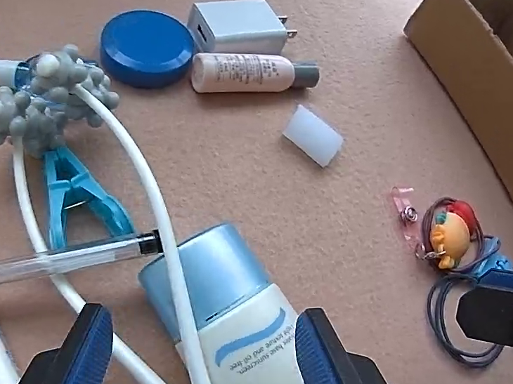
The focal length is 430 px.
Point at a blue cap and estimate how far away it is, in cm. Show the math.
Position in the image: (145, 45)
Edges: (100, 49), (195, 49)
Size in pixels = 195 - 100 = 95 px
True size ≈ 4.8 cm
Depth = focal length × true size / size in pixels = 430 × 4.8 / 95 = 21.7 cm
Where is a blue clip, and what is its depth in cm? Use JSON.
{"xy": [70, 185], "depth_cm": 16.2}
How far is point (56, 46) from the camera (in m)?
0.211
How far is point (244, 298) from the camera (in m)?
0.144
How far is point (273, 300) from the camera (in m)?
0.147
